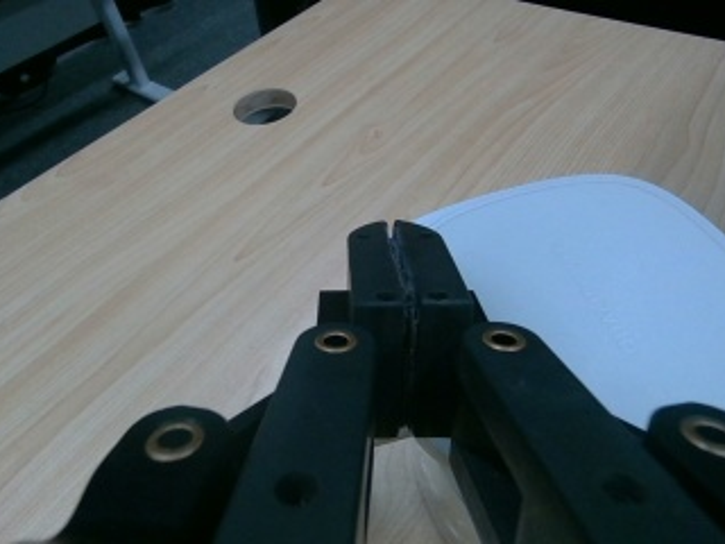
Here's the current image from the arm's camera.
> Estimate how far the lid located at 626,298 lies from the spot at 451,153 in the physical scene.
23.9 centimeters
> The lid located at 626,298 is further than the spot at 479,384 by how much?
3.2 centimeters
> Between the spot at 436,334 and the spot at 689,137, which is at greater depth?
The spot at 689,137
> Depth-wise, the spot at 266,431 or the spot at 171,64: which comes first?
The spot at 266,431
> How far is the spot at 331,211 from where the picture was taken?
30.1 centimeters
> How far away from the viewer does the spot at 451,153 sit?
32.7 centimeters
